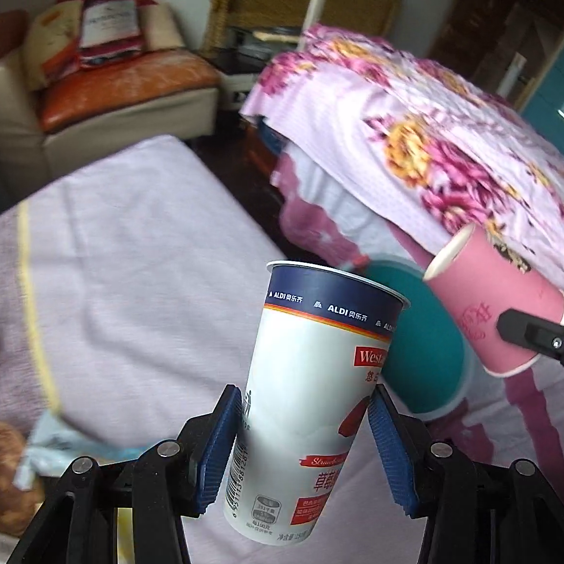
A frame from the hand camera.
Let me know the depth of the white ALDI cup seen at (x=311, y=396). Give it in cm. Just the number.
9.4
For this image, determine the depth of the bedspread seen at (x=130, y=274). Give it in cm. Just the number.
25.1
What gripper opening do I need for the white ALDI cup seen at (x=311, y=396) (cm)? Just the number.
4.3
